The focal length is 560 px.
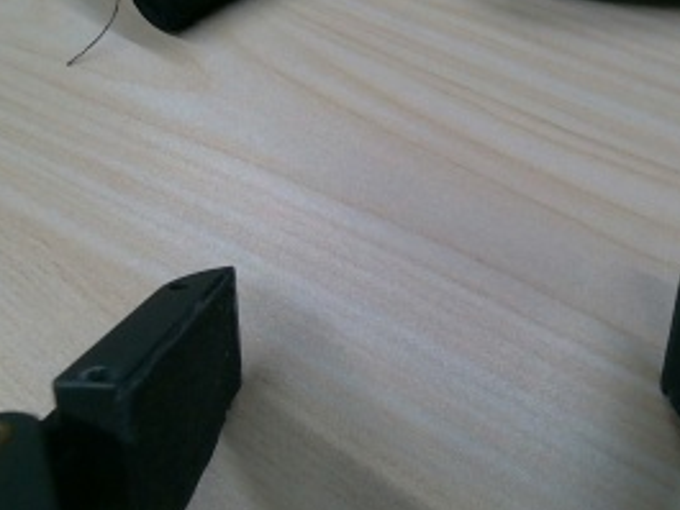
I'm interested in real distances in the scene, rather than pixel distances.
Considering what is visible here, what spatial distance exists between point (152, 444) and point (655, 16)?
160mm

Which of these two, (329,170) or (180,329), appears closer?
(180,329)

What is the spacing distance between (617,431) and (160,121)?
4.82 inches

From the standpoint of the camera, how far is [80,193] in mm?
132

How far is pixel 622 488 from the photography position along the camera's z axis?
0.299 feet

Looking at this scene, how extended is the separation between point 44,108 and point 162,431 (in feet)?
0.357

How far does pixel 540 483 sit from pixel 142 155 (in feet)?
0.366

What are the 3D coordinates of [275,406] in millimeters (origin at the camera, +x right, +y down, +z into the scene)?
(-12, 28, 104)

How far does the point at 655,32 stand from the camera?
0.142 metres

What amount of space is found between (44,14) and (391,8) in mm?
97

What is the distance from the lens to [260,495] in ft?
0.319

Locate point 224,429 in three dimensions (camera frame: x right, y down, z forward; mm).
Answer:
(-21, 32, 103)

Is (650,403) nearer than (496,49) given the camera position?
Yes

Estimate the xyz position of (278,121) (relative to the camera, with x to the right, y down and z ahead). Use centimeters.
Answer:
(-1.5, -3.2, 13.8)

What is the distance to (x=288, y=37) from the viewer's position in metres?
0.152

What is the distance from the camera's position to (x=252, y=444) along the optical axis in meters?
0.102

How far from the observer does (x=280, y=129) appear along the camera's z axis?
0.137 metres

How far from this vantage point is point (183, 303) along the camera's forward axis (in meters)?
0.080

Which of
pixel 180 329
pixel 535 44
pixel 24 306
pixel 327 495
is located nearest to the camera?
pixel 180 329

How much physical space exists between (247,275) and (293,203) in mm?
20

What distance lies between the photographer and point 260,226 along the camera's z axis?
0.124 meters

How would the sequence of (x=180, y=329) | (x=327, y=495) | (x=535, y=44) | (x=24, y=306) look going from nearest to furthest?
(x=180, y=329), (x=327, y=495), (x=24, y=306), (x=535, y=44)

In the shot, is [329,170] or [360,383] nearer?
[360,383]
